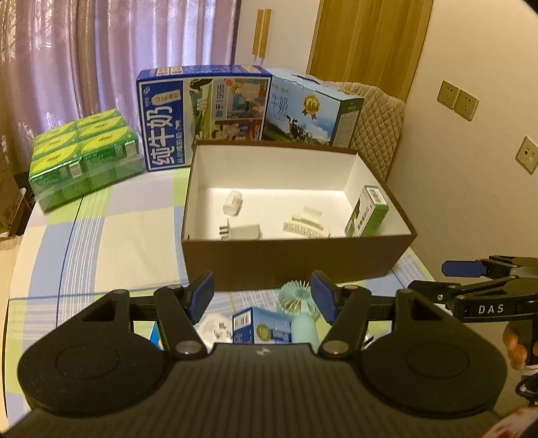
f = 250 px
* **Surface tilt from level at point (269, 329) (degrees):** 36
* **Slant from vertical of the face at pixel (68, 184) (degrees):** 0
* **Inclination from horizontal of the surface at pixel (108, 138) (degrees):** 3
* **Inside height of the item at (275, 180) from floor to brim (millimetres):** 114
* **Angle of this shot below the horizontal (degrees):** 44
